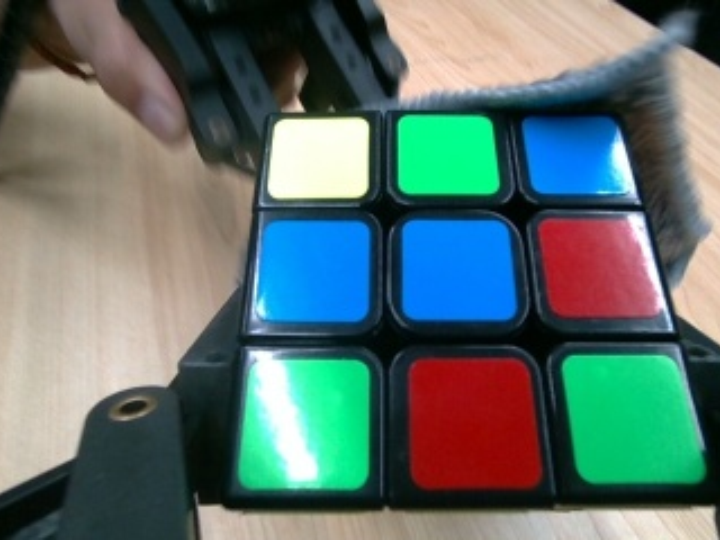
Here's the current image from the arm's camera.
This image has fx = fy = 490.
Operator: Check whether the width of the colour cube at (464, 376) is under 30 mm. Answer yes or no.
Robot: no
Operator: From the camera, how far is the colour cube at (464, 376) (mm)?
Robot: 67
